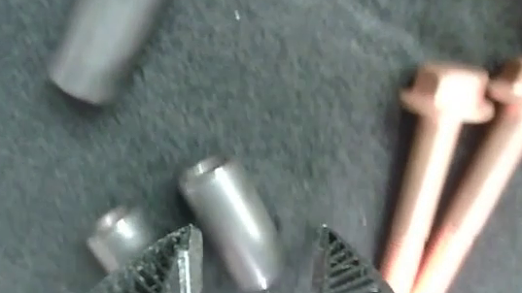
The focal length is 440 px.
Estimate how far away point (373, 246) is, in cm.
13.9
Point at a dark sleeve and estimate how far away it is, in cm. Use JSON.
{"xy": [233, 223], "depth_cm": 12.3}
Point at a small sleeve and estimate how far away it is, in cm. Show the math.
Pixel: (120, 236)
Opposite edges: (94, 255), (143, 216)
Apparent size = √((143 − 94)² + (255 − 216)²) = 63 px
Actual size ≈ 1.9 cm
Depth = focal length × actual size / apparent size = 440 × 1.9 / 63 = 13.3 cm
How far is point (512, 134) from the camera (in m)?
0.112
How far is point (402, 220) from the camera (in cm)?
12.9
